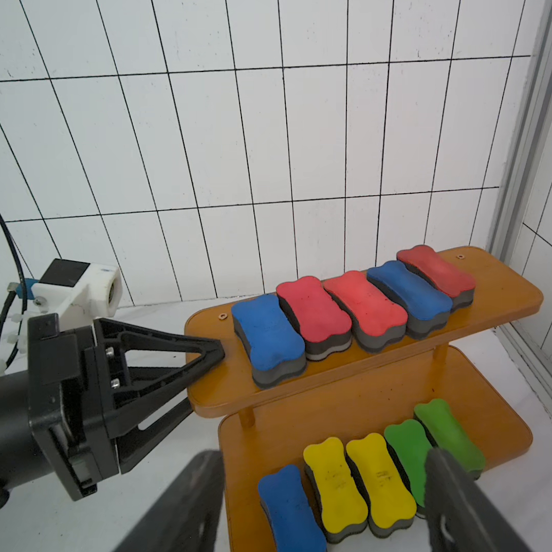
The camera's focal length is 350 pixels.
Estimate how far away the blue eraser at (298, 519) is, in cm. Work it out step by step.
Actual size ≈ 3.5 cm
Edge pixels: (270, 527), (314, 516)
Size in the image = √((314 - 270)² + (527 - 516)²) = 45 px
Distance from the camera = focal length × actual size / size in the image = 350 × 3.5 / 45 = 27.2 cm
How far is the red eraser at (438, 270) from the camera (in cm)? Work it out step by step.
Actual size ≈ 7.0 cm
Edge pixels: (412, 247), (472, 300)
Size in the image = √((472 - 412)² + (300 - 247)²) = 80 px
Distance from the camera = focal length × actual size / size in the image = 350 × 7.0 / 80 = 30.6 cm
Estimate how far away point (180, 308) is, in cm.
53.4
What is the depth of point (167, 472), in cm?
33.5
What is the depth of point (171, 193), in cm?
49.2
